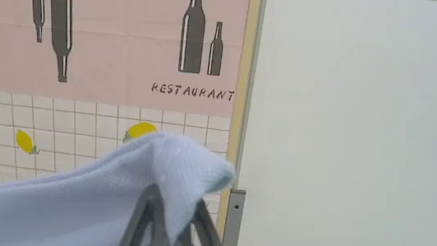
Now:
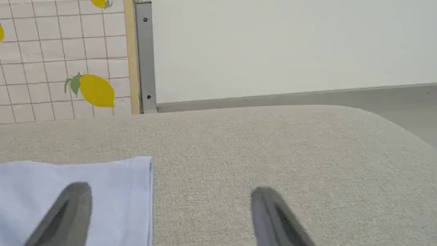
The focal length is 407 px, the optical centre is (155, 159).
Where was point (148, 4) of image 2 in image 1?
[242, 193]
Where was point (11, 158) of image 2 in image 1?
out of view
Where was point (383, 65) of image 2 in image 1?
out of view
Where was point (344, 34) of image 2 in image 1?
out of view
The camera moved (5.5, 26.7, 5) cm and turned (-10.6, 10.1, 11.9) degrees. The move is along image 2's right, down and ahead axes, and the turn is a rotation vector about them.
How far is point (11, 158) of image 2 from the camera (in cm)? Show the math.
Match in image 1: out of view, so can't triangulate
Depth by eye ≈ 41.1 cm
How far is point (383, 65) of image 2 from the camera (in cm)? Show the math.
Match in image 1: out of view, so can't triangulate
Depth by eye ≈ 124.7 cm
